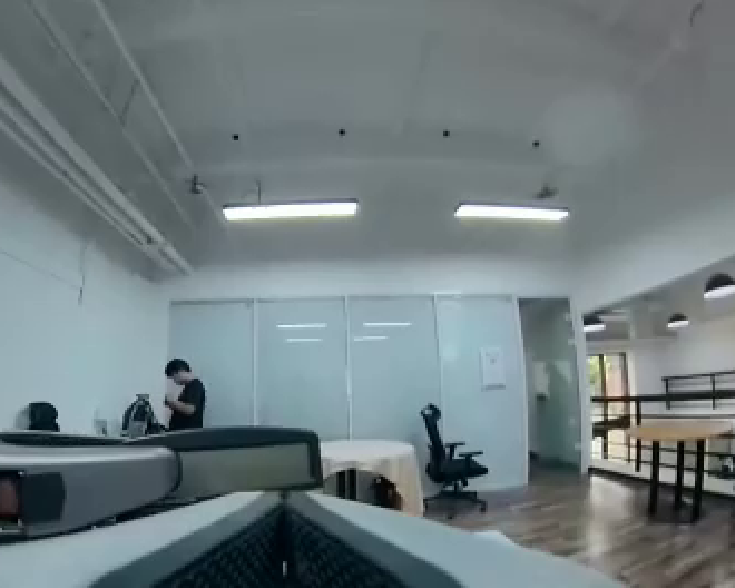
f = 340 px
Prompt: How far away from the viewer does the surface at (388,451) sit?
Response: roughly 9.1 ft

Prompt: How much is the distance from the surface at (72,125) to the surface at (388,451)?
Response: roughly 12.6 ft

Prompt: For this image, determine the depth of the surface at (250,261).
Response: roughly 12.7 ft

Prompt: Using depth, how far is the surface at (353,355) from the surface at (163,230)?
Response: roughly 9.0 ft

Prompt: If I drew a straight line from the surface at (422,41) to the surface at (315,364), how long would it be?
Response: roughly 10.5 ft

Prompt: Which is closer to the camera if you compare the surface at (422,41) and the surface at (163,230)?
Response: the surface at (422,41)

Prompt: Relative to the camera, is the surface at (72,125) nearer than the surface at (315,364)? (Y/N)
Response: Y

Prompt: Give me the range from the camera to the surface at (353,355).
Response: roughly 12.4 ft

